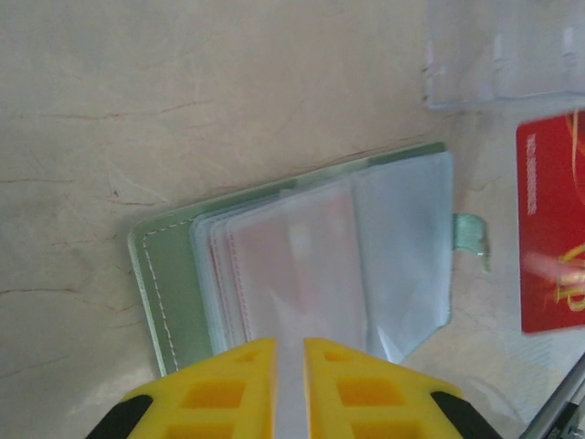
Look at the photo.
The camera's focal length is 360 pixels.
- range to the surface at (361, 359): 7.5 cm
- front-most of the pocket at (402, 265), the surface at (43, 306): The surface at (43, 306)
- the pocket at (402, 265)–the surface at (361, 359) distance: 10.1 cm
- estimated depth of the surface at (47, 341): 8.6 cm
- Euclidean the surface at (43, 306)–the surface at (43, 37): 6.2 cm
